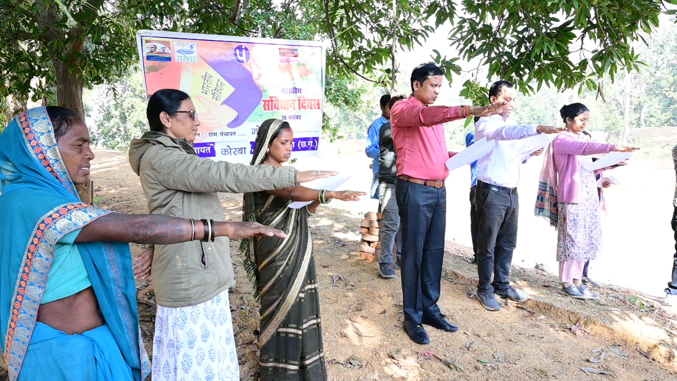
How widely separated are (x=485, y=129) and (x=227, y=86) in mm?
2145

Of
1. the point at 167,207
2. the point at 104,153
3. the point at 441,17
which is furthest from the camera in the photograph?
the point at 104,153

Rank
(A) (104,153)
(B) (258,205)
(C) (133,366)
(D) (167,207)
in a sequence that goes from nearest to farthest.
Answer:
(C) (133,366) < (D) (167,207) < (B) (258,205) < (A) (104,153)

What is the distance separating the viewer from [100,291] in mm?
1449

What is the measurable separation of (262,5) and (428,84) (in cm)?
396

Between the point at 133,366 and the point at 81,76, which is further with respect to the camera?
the point at 81,76

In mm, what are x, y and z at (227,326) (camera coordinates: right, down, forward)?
(-563, 689, 2232)

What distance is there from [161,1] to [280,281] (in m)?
3.45

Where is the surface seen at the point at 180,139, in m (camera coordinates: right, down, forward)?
(-0.74, -0.24, 2.06)

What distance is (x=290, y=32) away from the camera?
763 centimetres

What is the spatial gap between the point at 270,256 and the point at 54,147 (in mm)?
1350

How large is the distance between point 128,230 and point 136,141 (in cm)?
79

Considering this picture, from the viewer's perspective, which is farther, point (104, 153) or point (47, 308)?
point (104, 153)

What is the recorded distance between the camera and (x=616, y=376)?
3.14 m

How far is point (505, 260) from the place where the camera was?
4.19 meters

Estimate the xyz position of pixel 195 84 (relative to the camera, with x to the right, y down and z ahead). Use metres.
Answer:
(-1.16, -0.86, 3.58)

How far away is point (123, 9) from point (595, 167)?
4.53 meters

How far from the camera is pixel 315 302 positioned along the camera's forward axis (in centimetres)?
264

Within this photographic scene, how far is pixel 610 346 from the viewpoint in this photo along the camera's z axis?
3543 mm

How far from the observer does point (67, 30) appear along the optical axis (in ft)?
12.9

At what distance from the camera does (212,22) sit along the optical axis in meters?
4.64

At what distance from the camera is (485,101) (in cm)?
378

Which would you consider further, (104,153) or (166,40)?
(104,153)
